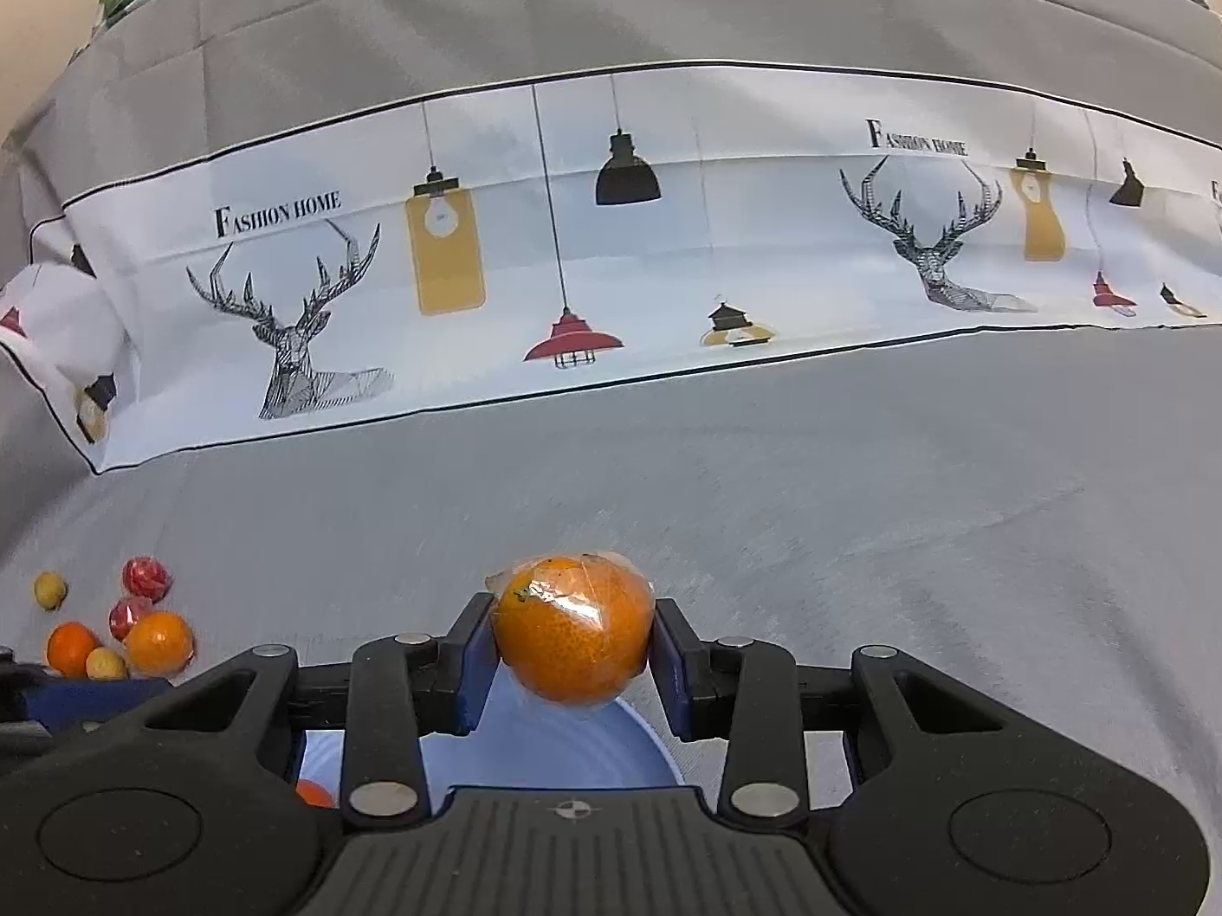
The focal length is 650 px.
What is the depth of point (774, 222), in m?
0.543
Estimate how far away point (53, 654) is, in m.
0.281
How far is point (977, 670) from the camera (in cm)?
25.2
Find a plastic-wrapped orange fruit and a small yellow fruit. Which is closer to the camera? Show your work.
Plastic-wrapped orange fruit: pixel (570, 615), depth ~ 12.1 cm
Small yellow fruit: pixel (50, 588), depth ~ 33.7 cm
Compare the depths: 12.1 < 33.7
Closer: plastic-wrapped orange fruit
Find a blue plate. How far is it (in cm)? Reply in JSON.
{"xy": [526, 744], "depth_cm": 25.7}
